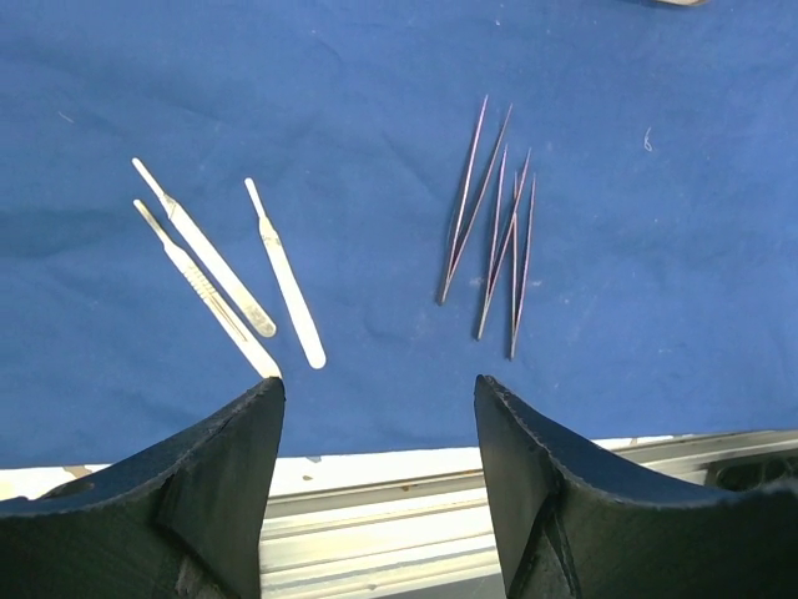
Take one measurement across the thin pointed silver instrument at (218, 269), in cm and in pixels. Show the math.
Actual span ≈ 12.6 cm
Opposite edges: (132, 159), (271, 335)
Span in the image = √((271 − 132)² + (335 − 159)²) = 224 px
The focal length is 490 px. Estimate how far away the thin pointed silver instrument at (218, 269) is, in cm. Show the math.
Depth = focal length × actual span / span in the image = 490 × 12.6 / 224 = 27.6 cm
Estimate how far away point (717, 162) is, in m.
0.357
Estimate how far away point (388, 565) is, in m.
0.386
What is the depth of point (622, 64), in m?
0.317
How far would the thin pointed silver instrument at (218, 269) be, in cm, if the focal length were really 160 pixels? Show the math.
Depth = focal length × actual span / span in the image = 160 × 12.6 / 224 = 9.0 cm
